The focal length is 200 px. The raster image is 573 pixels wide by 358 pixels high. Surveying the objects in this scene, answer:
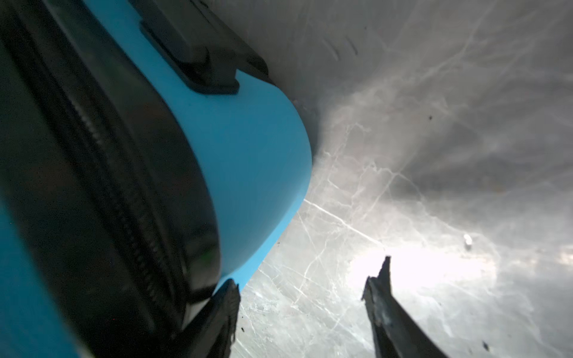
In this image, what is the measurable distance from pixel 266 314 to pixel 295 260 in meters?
0.11

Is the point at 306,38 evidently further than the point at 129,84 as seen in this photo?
Yes

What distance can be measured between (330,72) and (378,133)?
0.145ft

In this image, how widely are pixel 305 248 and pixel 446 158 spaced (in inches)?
4.78

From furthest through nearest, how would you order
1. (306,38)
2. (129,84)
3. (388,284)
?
(306,38), (388,284), (129,84)

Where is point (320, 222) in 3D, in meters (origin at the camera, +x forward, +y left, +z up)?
(0.156, -0.017, -0.036)

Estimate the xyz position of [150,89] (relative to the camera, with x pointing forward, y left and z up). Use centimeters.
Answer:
(6.3, 4.7, 2.5)

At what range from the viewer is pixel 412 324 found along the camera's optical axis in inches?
2.53

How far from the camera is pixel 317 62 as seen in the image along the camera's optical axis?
0.12 metres

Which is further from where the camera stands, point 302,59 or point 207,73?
point 302,59

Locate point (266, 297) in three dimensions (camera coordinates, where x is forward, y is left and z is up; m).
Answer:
(0.236, 0.039, -0.138)

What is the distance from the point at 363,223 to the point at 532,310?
0.278ft

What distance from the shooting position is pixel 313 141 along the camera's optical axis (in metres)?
0.14

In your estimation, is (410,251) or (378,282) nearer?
(378,282)

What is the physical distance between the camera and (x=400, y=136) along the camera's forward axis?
108 mm

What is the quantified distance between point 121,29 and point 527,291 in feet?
0.64

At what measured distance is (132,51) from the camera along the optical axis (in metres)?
0.07

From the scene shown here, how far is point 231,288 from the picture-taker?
0.280 ft

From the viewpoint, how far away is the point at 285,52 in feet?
0.43

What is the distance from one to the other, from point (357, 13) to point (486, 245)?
0.13 meters

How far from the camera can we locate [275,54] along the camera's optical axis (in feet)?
0.45

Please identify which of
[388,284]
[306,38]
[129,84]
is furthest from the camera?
[306,38]

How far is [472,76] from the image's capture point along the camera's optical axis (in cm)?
8.6
